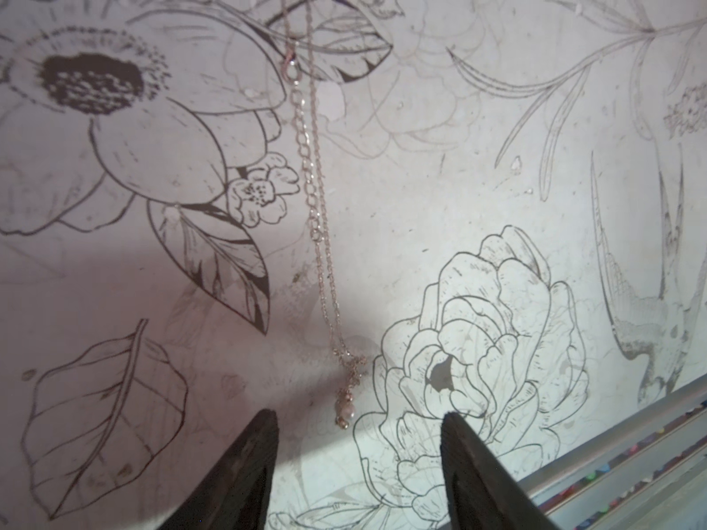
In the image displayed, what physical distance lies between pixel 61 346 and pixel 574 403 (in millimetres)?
231

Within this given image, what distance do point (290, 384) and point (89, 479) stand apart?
64 mm

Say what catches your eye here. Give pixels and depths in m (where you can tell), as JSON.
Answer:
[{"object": "table", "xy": [548, 137], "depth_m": 0.137}, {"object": "necklace", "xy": [318, 220]}]

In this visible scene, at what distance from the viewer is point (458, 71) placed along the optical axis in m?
0.117

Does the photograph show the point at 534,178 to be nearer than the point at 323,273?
No

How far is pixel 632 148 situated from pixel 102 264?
244 mm

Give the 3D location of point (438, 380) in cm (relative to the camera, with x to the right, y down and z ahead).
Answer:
(3.8, 4.9, 13.4)

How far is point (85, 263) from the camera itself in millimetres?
87

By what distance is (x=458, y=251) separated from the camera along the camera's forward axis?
0.422 feet

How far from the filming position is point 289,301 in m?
0.107

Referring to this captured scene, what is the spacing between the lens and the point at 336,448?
121 millimetres

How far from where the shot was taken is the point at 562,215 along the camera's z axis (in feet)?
0.481

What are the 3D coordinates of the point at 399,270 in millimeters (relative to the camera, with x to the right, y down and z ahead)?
(19, 2, 120)

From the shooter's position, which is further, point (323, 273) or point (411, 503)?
point (411, 503)

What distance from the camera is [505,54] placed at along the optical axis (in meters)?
0.124

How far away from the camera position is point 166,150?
90mm

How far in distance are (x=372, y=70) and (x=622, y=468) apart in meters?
0.268

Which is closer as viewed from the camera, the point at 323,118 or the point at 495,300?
the point at 323,118
